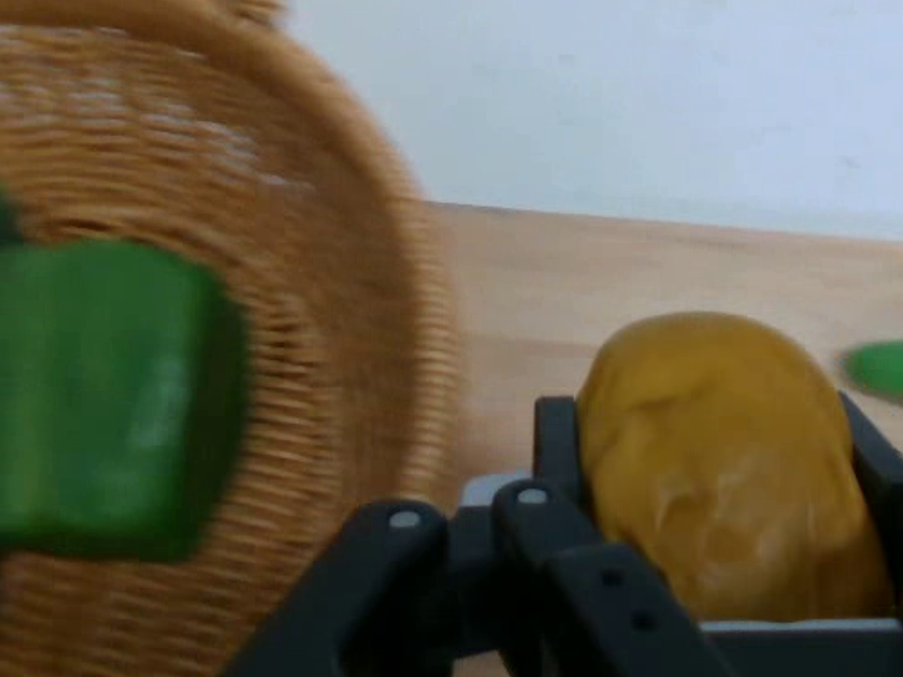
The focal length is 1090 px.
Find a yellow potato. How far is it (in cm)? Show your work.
Pixel: (715, 429)
Opposite edges: (596, 511), (850, 445)
Span in the image = sqrt((850 - 596)^2 + (511 - 445)^2) = 262 px
True span ≈ 4.0 cm
Depth = focal length * true span / span in the image = 1090 * 4.0 / 262 = 16.6 cm
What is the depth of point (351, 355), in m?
0.311
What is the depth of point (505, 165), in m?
0.394
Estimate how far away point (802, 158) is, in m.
0.388
